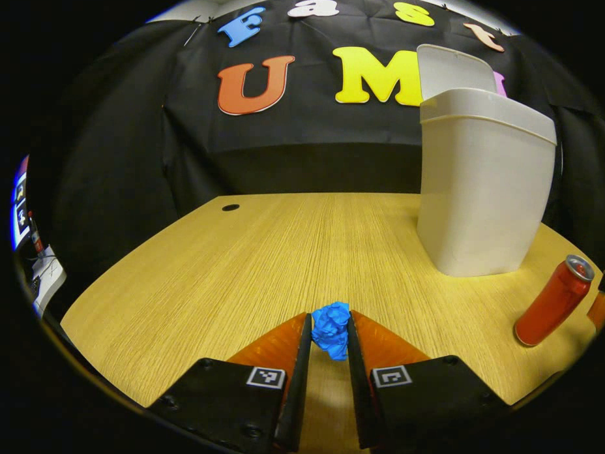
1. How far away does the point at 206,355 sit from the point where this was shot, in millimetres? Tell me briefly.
Seen from the camera, the point at 206,355 lies at a depth of 151 mm.
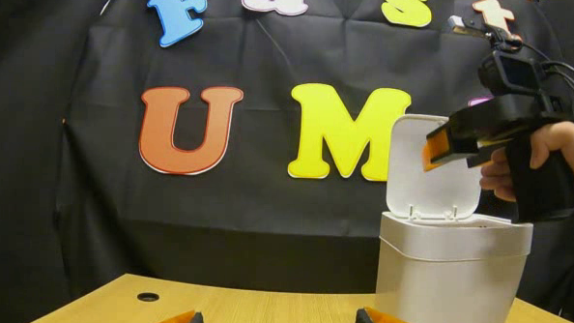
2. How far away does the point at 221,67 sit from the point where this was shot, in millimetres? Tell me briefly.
Seen from the camera, the point at 221,67 lies at a depth of 882 mm.
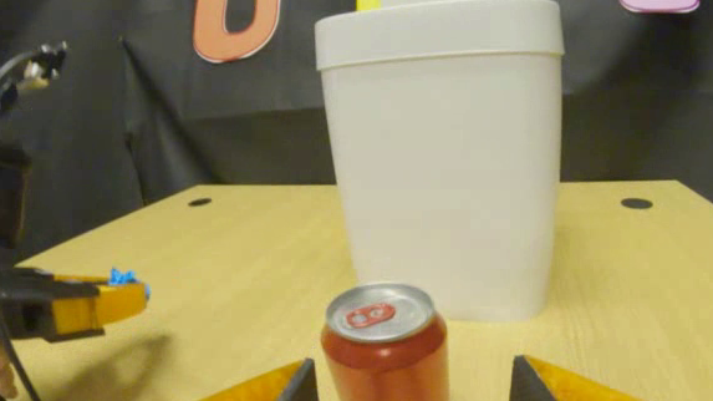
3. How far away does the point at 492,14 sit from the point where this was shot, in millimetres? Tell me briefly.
Seen from the camera, the point at 492,14 lies at a depth of 238 mm.
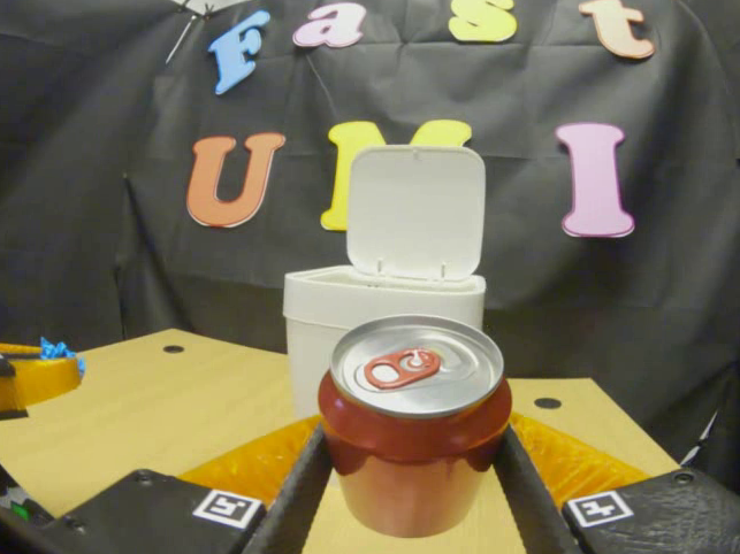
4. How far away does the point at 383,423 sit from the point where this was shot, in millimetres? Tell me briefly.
Seen from the camera, the point at 383,423 lies at a depth of 99 mm.
